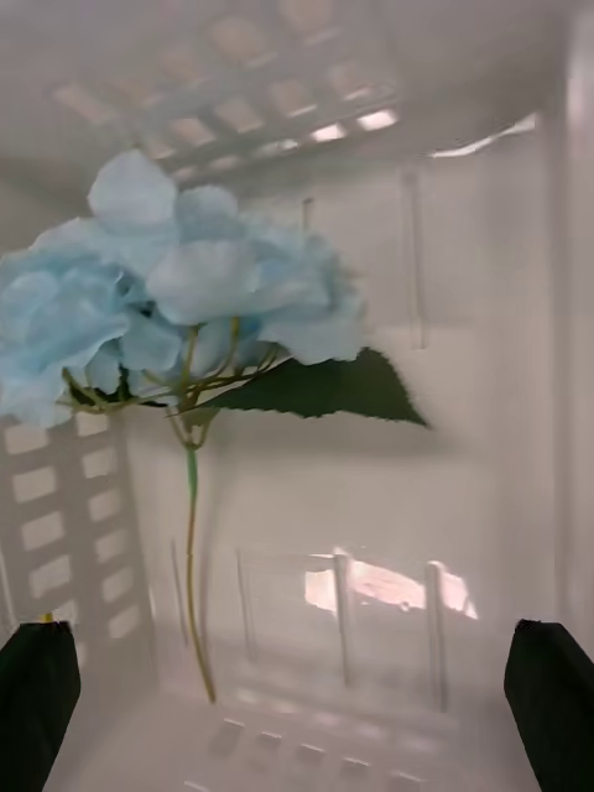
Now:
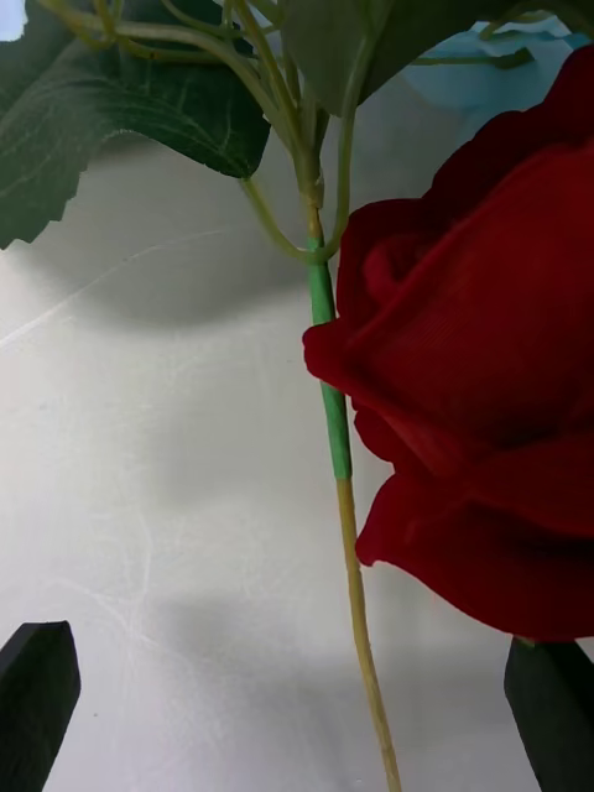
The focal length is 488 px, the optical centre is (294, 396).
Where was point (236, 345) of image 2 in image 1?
out of view
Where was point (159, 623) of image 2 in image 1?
out of view
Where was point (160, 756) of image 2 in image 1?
out of view
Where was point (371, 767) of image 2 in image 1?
out of view
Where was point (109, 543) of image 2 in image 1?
out of view
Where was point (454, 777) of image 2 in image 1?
out of view
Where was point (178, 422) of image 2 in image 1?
out of view
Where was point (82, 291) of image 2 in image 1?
out of view
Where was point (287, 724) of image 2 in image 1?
out of view
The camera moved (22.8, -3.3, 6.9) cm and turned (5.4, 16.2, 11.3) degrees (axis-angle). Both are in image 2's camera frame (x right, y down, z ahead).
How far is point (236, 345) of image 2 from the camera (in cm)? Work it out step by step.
In image 1: out of view, so can't triangulate
Estimated depth: about 13.0 cm
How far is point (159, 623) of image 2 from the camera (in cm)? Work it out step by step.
In image 1: out of view, so can't triangulate
Estimated depth: about 14.4 cm
